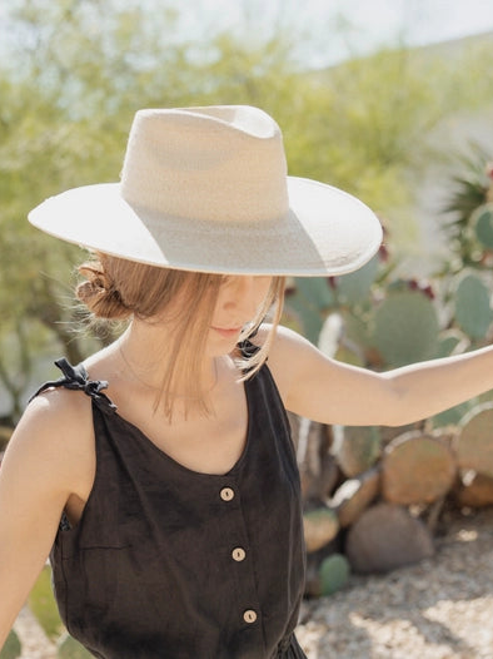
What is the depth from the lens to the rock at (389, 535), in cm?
304.7
